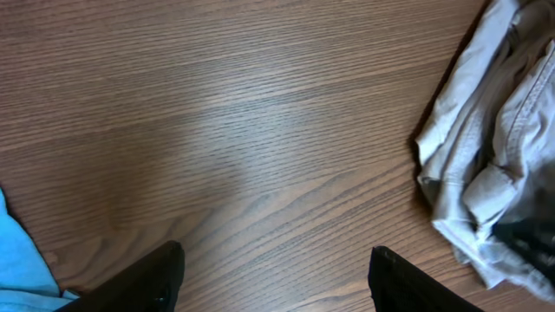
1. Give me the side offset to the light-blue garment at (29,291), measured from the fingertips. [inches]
Left by 7.9 inches
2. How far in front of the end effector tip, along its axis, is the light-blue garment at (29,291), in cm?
8.4 centimeters
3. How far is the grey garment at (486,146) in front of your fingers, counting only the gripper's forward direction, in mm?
214 millimeters
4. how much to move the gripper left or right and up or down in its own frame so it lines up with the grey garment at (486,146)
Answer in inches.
Right by 9.1 inches / down by 2.2 inches
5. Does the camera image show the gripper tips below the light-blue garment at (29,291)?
No
